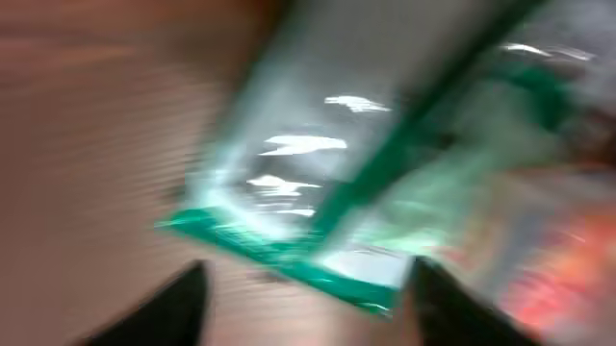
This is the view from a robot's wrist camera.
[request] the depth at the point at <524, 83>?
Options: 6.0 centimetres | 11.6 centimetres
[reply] 11.6 centimetres
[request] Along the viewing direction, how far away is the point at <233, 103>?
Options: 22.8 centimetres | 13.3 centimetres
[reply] 13.3 centimetres
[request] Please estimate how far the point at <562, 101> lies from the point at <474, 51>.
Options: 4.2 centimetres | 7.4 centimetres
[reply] 4.2 centimetres
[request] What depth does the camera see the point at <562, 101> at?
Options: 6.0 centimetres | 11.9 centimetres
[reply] 11.9 centimetres
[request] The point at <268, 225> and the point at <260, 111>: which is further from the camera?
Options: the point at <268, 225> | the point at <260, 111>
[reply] the point at <268, 225>
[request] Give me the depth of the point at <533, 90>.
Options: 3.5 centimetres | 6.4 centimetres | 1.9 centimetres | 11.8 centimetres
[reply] 11.8 centimetres
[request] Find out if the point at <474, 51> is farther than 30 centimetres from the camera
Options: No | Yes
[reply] No
